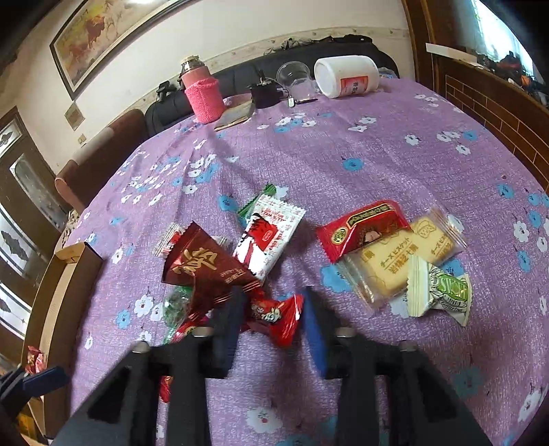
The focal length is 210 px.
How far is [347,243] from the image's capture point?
130mm

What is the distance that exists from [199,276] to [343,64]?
40.3 centimetres

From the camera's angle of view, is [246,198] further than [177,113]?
No

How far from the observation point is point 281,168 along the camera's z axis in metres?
0.223

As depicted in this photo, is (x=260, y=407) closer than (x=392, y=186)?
Yes

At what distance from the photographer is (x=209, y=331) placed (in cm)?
8.0

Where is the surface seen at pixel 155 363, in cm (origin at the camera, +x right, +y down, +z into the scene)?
(-4.5, 4.9, 6.2)

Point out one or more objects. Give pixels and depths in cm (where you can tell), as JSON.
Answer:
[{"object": "dark red packet", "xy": [202, 271], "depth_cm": 12.6}, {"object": "clear cup", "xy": [295, 77]}, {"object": "purple flowered tablecloth", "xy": [377, 158], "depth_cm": 18.9}, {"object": "small red candy packet", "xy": [275, 317], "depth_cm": 11.5}, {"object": "pink-sleeved bottle", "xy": [202, 93], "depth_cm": 38.9}]

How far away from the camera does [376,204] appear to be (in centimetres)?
13.6

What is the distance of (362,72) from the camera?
10.66 inches

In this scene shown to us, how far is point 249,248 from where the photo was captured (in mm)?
145

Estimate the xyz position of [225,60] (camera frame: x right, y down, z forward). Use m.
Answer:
(-0.337, -1.296, 1.123)

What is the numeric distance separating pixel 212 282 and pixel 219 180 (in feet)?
0.435

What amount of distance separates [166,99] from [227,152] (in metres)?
1.486

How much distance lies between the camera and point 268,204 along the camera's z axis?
0.157m

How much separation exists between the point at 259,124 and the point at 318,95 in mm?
153

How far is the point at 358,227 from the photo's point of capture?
0.427 ft

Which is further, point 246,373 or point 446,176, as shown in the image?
point 446,176
